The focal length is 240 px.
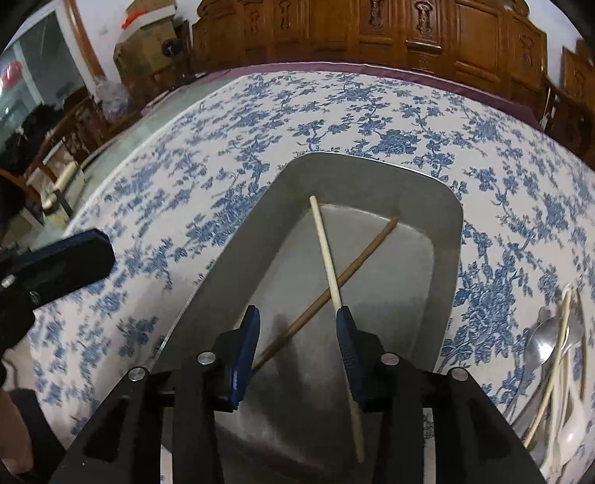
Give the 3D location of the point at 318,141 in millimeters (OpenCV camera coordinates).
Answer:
(25, -123, 274)

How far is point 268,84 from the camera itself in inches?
18.15

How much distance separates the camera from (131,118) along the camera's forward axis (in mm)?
1215

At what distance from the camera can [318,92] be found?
0.379 meters

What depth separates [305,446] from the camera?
10.4 centimetres

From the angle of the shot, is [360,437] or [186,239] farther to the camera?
[186,239]

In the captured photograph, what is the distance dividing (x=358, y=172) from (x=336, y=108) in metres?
0.222

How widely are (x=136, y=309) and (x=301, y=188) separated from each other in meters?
0.186

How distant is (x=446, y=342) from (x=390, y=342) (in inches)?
1.64

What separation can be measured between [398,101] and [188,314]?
0.416 meters

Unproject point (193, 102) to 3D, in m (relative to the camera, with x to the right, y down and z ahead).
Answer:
(-0.271, -0.368, 0.506)

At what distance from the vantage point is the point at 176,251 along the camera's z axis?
21.0cm

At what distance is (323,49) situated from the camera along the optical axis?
906mm

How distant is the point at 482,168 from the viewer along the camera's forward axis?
0.212m

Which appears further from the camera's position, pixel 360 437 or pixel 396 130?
pixel 396 130

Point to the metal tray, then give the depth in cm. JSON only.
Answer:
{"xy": [447, 241], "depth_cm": 13.6}

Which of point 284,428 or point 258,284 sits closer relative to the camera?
point 284,428

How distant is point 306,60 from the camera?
3.246 ft
